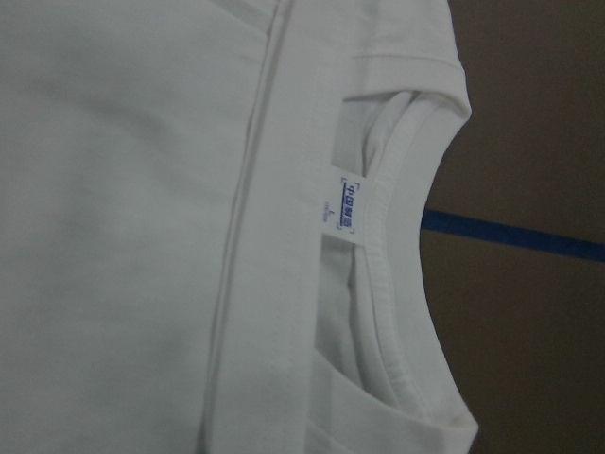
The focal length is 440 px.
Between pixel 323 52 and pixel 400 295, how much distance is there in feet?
0.383

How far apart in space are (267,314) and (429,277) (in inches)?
2.93

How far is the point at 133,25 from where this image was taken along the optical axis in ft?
0.588

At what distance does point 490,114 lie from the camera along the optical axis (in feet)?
0.751

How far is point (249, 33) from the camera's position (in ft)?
0.641

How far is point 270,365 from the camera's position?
15.5cm

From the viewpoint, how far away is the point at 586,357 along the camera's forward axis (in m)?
0.201

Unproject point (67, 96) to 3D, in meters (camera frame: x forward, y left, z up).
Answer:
(0.162, 0.088, 0.048)

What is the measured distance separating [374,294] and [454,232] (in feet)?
0.177

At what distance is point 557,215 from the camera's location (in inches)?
8.74

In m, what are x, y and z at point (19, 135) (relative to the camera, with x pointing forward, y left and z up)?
(0.153, 0.100, 0.032)

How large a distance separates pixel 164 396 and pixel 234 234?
0.199 ft

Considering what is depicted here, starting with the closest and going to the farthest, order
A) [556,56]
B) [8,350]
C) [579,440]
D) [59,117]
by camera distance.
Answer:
[8,350] < [59,117] < [579,440] < [556,56]

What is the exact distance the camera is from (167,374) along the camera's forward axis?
14.5 cm

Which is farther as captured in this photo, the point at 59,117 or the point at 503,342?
the point at 503,342

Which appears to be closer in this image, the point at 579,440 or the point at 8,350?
the point at 8,350

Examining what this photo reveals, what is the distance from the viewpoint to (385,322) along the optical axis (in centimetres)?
17.3

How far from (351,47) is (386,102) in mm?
32

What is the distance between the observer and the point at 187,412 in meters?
0.144

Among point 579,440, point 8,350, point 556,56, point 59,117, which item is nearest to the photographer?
point 8,350

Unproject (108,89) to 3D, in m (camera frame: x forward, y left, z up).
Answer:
(0.168, 0.075, 0.052)

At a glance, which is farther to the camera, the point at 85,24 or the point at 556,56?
the point at 556,56

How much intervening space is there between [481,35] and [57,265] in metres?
0.240
